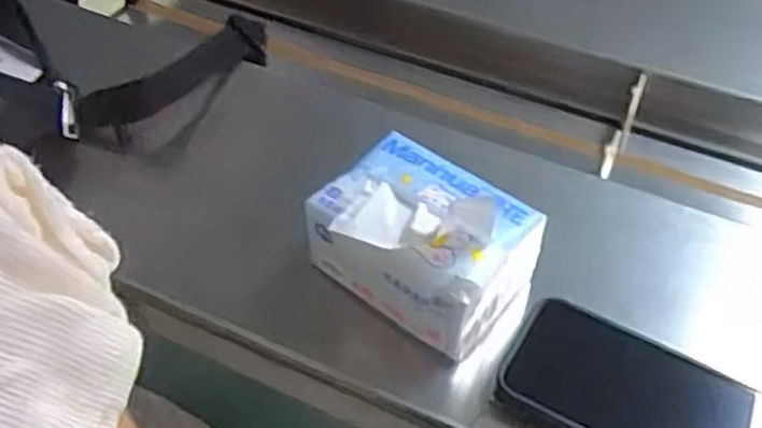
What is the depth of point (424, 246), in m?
0.462
